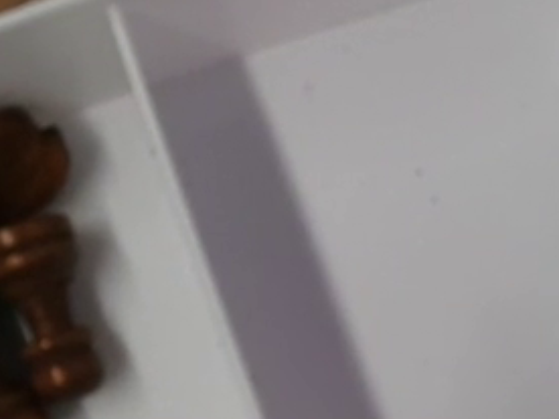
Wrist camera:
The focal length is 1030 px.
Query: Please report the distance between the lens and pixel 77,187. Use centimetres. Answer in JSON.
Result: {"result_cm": 16.8}
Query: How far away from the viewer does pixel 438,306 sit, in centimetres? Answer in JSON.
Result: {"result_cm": 16.4}
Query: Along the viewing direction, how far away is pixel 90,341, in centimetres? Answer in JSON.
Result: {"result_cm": 15.7}
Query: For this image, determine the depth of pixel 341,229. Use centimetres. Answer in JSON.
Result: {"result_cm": 16.7}
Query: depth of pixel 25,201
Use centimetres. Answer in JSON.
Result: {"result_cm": 15.9}
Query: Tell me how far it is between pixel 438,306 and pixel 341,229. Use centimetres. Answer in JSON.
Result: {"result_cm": 2.0}
